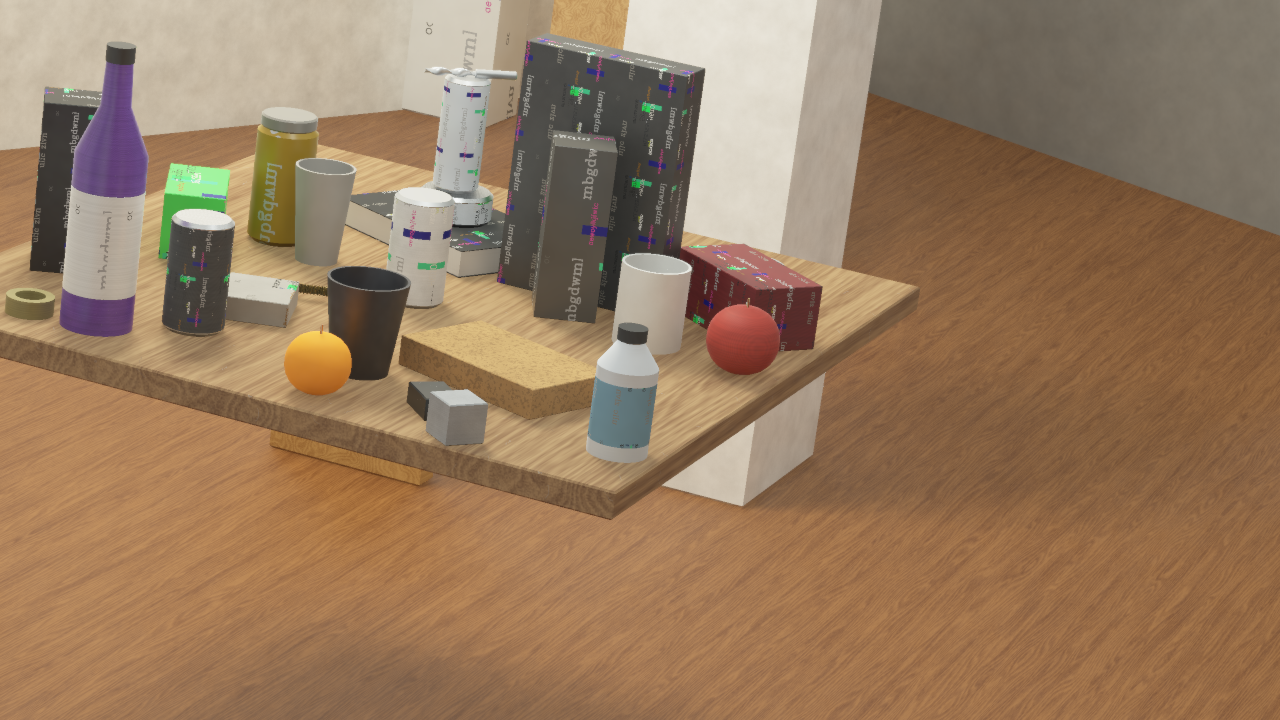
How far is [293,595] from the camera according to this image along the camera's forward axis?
4.966 m

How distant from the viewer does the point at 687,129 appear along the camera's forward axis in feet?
13.834

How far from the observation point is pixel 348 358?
12.622 feet

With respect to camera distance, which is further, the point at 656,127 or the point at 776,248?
the point at 776,248

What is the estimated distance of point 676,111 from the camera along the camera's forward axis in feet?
13.751

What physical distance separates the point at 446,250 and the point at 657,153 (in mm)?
257

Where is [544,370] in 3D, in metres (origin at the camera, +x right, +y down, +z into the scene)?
(-0.098, 0.011, 3.930)

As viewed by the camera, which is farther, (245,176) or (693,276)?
(245,176)

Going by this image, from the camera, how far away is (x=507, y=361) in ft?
12.935

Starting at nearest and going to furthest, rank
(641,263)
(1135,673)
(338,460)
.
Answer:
(641,263), (1135,673), (338,460)

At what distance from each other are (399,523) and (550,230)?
117.2cm

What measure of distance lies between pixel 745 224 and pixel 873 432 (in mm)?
643

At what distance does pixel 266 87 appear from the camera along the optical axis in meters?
7.228

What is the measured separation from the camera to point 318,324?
4.088 m

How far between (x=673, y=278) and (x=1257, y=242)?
3.458m

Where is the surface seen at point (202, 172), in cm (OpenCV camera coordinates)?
(-49.5, -21.2, 431.9)

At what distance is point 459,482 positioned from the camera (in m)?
5.466
